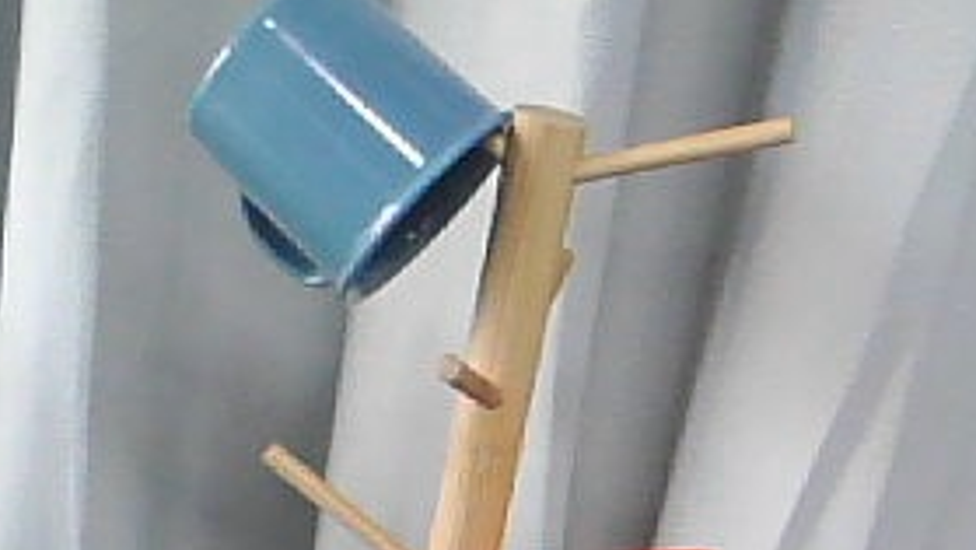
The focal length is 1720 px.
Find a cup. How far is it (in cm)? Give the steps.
Pixel: (355, 138)
Opposite edges: (229, 47), (440, 225)
Span in the image = √((440 − 229)² + (225 − 47)²) = 276 px
Actual span ≈ 7.5 cm
Distance from the camera = focal length × actual span / span in the image = 1720 × 7.5 / 276 = 46.7 cm
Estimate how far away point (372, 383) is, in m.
0.670
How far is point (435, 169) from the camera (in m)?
0.467
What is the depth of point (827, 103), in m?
0.589
